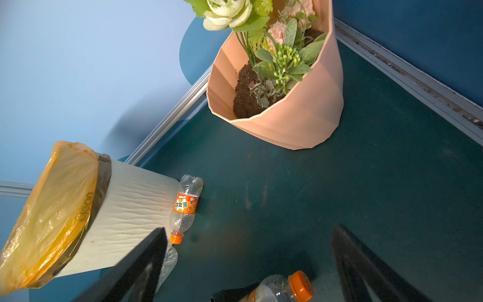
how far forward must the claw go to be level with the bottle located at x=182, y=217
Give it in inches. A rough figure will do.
The bottle located at x=182, y=217: 9 in.
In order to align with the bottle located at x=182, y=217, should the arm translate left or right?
Left!
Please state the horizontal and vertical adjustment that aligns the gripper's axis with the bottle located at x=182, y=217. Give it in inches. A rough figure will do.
The gripper should go 6 in to the left and 11 in down.
